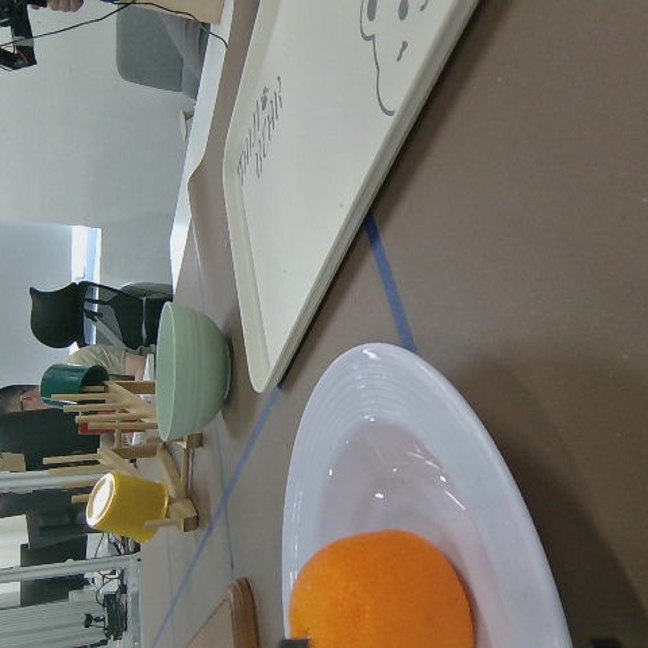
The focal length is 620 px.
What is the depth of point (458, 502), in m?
0.218
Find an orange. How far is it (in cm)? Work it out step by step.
Pixel: (381, 587)
Endpoints: (293, 589), (463, 589)
Size in pixels = 463 − 293 = 170 px
True size ≈ 5.7 cm
Depth = focal length × true size ÷ size in pixels = 620 × 5.7 ÷ 170 = 20.8 cm
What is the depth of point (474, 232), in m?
0.241
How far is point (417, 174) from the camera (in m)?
0.282
